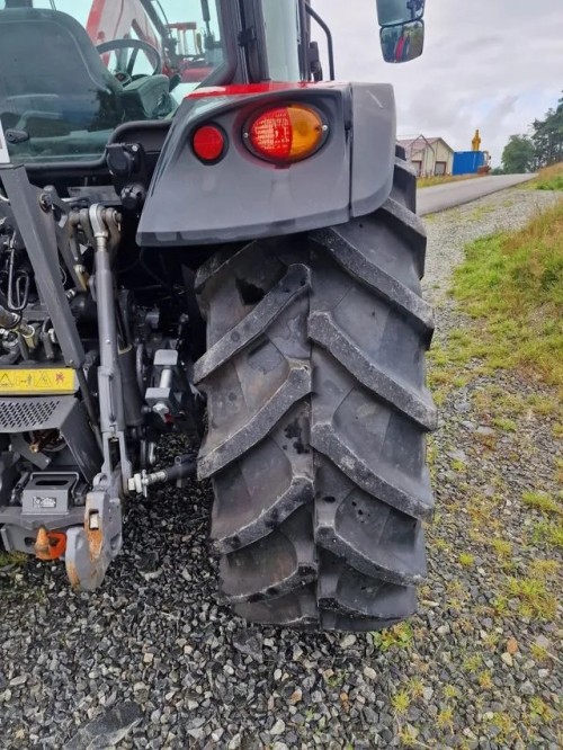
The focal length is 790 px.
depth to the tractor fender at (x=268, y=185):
1.89 m
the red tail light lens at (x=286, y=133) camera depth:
1.87 m
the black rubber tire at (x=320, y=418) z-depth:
1.90 m
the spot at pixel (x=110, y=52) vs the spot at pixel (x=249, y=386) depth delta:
0.50 m
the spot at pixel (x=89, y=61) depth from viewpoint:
2.39 m
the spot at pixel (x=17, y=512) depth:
2.23 m
